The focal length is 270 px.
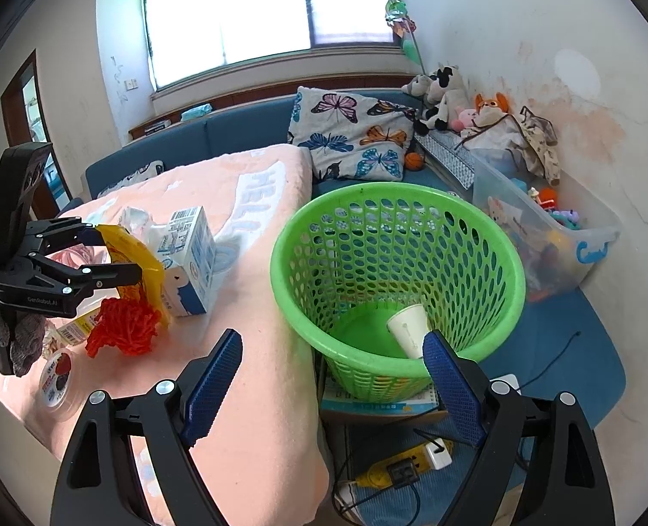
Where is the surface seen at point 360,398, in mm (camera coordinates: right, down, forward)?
(53, 205, 362)

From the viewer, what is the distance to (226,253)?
0.307 meters

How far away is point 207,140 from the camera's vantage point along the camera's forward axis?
1213 millimetres

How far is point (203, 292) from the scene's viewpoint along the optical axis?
240mm

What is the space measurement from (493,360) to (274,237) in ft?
1.577

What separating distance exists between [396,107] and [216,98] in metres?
1.084

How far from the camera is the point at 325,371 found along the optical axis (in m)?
0.410

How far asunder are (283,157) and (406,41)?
1379 millimetres

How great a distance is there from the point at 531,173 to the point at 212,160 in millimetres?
962

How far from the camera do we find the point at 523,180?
656mm

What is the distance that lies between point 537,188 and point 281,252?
2.772ft

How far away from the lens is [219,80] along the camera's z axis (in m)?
1.550

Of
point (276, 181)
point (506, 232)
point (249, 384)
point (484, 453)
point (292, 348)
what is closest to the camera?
point (484, 453)

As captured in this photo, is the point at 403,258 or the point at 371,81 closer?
the point at 403,258

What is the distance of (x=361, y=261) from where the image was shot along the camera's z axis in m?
0.419

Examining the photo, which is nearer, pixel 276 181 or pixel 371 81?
pixel 276 181

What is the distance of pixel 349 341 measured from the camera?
1.456ft

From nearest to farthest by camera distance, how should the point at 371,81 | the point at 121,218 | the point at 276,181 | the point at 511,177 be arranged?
the point at 121,218 < the point at 276,181 < the point at 511,177 < the point at 371,81

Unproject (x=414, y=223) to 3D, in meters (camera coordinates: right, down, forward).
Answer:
(0.131, -0.058, 0.368)

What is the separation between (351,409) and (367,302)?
0.192 metres

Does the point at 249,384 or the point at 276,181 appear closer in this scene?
the point at 249,384

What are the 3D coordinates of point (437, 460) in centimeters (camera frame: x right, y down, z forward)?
(16.3, 28.9, 28.0)

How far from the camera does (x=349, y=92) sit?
1.128 meters
